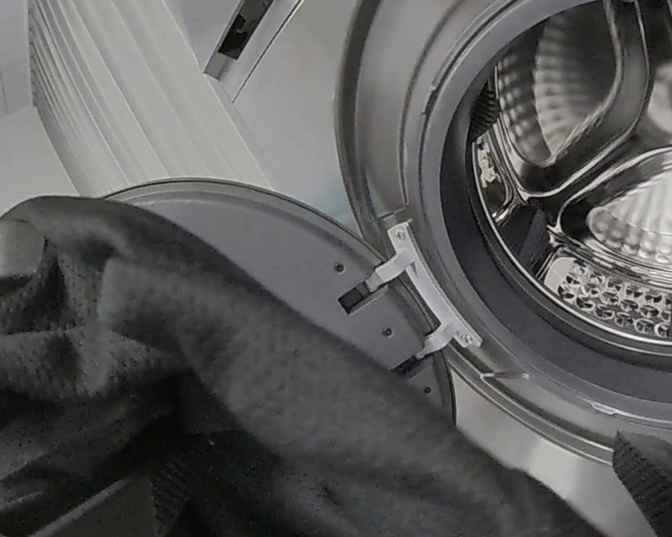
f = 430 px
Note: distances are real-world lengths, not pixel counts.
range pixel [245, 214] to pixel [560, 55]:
40.9 cm
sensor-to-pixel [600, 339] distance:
34.0 cm
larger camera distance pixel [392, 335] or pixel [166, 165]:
Pixel [166, 165]
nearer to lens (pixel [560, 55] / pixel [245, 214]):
Pixel [245, 214]
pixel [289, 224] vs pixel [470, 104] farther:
Pixel [289, 224]
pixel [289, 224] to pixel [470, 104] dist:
16.4 cm
